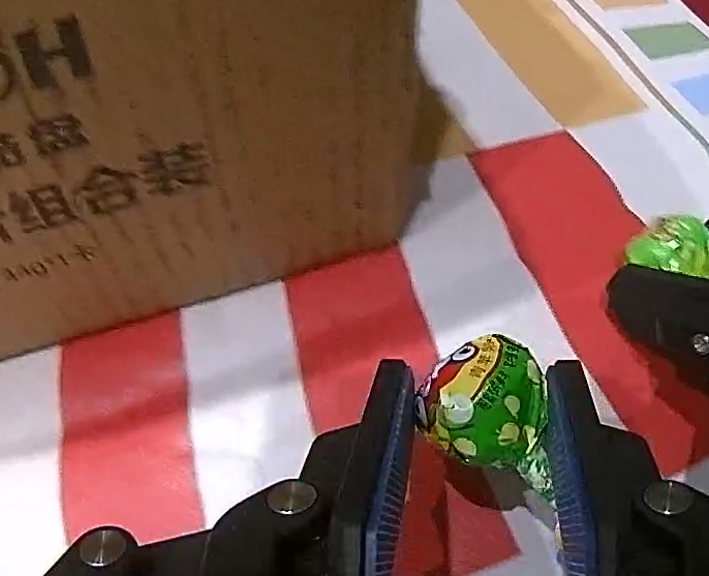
(1) Estimate depth: the point at <373, 293>. Answer in millimetres. A rough figure will do. Answer in JSON.
Solution: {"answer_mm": 171}
(2) Could you check which is nearer to the camera, the point at <500, 79> or the point at <11, 521>? Answer in JSON.
Solution: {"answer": "point at <11, 521>"}
(3) Please determine how far apart the point at <75, 116> and the point at <373, 293> are. Answer in millimetres. A rough figure will do. Answer in JSON.
Solution: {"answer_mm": 92}
(4) I need the actual distance from the point at <423, 475> to the point at <14, 366>, not the on-screen one. Answer in millimetres. A rough figure will do. Answer in JSON.
Solution: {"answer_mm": 115}
(5) If I'm looking through this camera, how far away is the point at <423, 475> in millimetres? A rough figure will do. Answer in JSON.
Solution: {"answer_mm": 144}
(6) Guess how far the point at <434, 144> is from the lens. Answer in millimetres. A rough figure will do. Answer in JSON.
Solution: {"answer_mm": 200}
(7) Who is nearer to the camera, the point at <14, 366> or the point at <75, 116>? Answer in JSON.
Solution: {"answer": "point at <75, 116>"}
